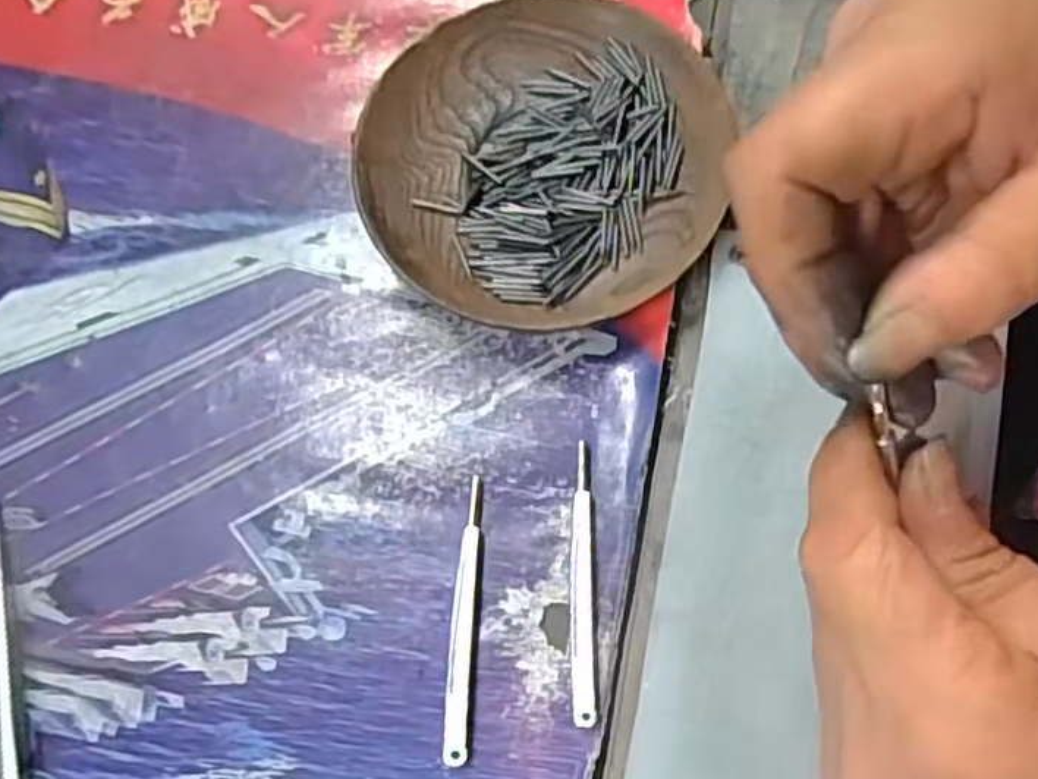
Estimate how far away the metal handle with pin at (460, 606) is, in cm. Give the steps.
Edge pixels: (473, 478), (455, 770)
Real span ≈ 8.7 cm
Span in the image = √((473 - 455)² + (770 - 478)²) = 293 px
Focal length ≈ 930 px
Depth = focal length · real span / span in the image = 930 · 8.7 / 293 = 27.6 cm
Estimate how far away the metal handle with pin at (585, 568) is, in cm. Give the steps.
Edge pixels: (580, 443), (589, 731)
Real span ≈ 8.6 cm
Span in the image = √((589 - 580)² + (731 - 443)²) = 288 px
Depth = focal length · real span / span in the image = 930 · 8.6 / 288 = 27.8 cm
